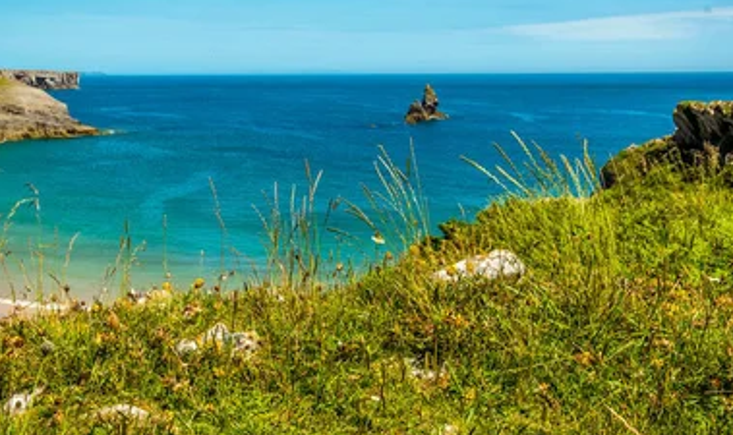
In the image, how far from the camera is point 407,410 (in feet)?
15.7

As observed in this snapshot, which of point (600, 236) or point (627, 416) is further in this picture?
point (600, 236)

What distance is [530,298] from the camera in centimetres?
595

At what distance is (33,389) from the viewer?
4869 millimetres

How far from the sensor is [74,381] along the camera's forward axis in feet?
17.2

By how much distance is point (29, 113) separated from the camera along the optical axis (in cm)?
7802

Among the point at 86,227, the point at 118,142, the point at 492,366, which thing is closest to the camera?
the point at 492,366

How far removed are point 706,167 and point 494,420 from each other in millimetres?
8401

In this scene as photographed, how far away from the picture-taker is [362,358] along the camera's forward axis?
5.64 metres

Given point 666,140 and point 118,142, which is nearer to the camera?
point 666,140

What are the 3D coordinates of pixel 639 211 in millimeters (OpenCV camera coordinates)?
(3049, -67, 8211)

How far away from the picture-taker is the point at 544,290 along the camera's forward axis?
19.7 ft

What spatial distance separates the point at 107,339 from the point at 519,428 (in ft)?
10.3

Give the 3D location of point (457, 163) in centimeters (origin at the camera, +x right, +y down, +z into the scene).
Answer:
(734, -438, 5913)

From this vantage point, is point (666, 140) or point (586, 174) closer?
point (586, 174)

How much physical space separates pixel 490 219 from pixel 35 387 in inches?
214

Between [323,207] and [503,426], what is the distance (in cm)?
3425

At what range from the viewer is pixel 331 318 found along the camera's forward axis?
20.3ft

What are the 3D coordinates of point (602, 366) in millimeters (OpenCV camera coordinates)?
(1557, 980, 4892)

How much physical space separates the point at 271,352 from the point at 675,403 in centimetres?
286

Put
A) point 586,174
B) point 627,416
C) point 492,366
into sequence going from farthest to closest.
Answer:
point 586,174 > point 492,366 > point 627,416

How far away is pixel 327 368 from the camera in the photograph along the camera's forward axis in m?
5.41

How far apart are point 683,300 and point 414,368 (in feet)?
6.94
